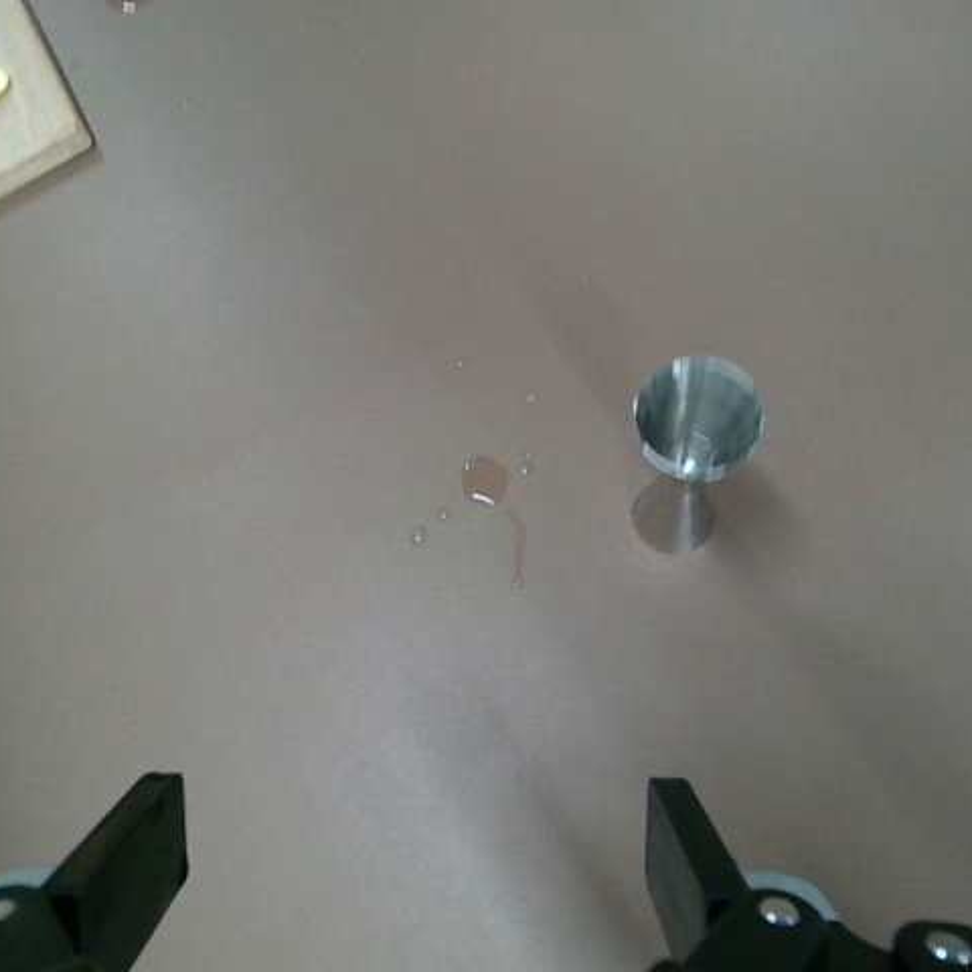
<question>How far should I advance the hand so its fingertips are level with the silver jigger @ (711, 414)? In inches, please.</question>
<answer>~5.9in</answer>
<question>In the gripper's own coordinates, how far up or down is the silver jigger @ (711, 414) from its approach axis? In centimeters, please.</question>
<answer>up 8.1cm</answer>
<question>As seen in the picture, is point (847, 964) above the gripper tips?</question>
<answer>no</answer>
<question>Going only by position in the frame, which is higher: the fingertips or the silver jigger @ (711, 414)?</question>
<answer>the silver jigger @ (711, 414)</answer>
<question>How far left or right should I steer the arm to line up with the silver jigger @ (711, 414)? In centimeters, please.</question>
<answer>right 10.5cm</answer>
